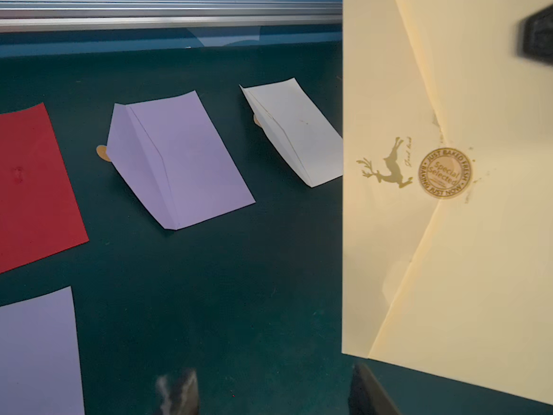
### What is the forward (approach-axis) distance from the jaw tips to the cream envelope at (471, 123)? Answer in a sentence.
Ignoring sideways offset, the cream envelope at (471, 123) is ahead of the fingertips along the gripper's pointing direction by 85 mm.

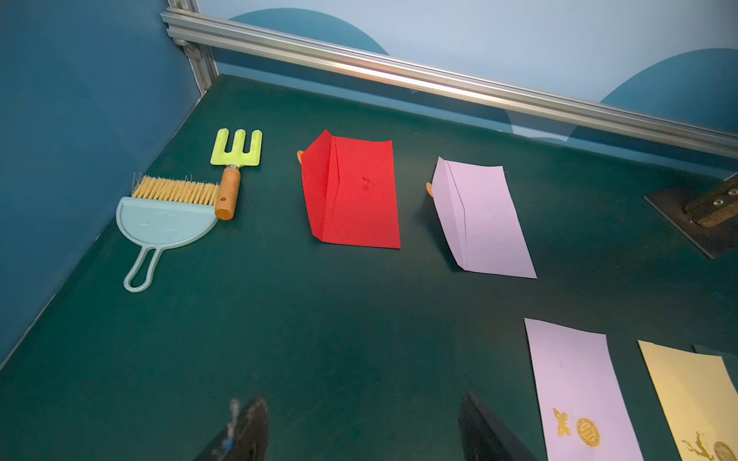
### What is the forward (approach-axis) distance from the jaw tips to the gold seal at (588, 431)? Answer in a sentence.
Ignoring sideways offset, the gold seal at (588, 431) is ahead of the fingertips along the gripper's pointing direction by 103 mm.

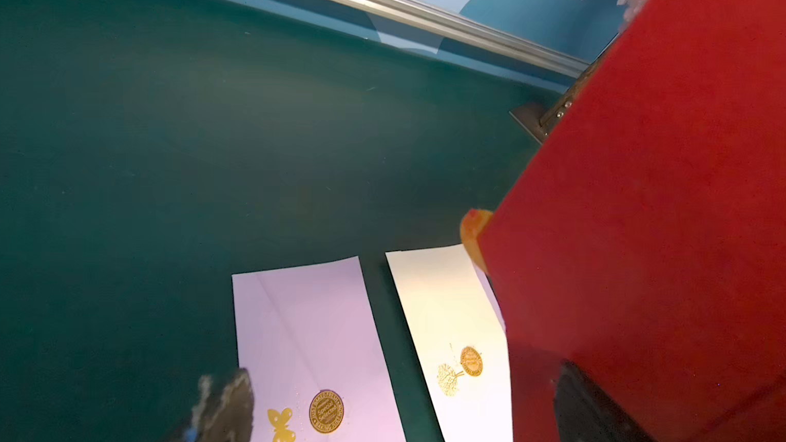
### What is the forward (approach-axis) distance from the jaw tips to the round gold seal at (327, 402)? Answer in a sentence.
Ignoring sideways offset, the round gold seal at (327, 402) is ahead of the fingertips along the gripper's pointing direction by 92 mm.

